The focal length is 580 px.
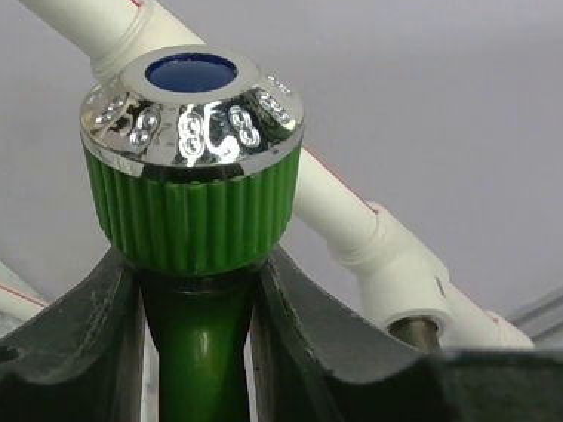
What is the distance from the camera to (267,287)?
0.349 feet

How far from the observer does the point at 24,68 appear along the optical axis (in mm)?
494

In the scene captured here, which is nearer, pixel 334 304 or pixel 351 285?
pixel 334 304

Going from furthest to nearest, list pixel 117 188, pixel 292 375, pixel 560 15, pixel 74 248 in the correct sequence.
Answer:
pixel 74 248 → pixel 560 15 → pixel 117 188 → pixel 292 375

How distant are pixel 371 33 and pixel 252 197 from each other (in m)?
0.41

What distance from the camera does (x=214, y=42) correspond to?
0.48 metres

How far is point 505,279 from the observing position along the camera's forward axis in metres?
0.60

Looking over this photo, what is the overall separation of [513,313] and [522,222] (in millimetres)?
107

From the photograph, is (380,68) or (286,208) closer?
(286,208)

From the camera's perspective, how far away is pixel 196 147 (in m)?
0.09

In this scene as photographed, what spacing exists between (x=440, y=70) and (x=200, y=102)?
435mm

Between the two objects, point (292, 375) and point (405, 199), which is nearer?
point (292, 375)

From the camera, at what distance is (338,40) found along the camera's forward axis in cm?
48.2

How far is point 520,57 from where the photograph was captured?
0.48 metres

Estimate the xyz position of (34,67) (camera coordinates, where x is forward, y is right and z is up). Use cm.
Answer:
(49.4, -22.2, 13.0)

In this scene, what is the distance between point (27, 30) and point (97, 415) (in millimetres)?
494

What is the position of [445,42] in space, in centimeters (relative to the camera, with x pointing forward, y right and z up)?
(48.1, 13.1, 13.7)

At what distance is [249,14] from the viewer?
18.59 inches

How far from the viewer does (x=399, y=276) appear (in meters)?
0.27

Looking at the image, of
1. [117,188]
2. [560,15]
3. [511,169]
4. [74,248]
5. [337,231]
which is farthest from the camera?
[74,248]

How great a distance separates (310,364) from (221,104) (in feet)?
0.15

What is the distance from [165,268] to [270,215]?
0.02 metres

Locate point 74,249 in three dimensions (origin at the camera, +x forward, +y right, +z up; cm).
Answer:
(58.7, -21.6, -4.1)
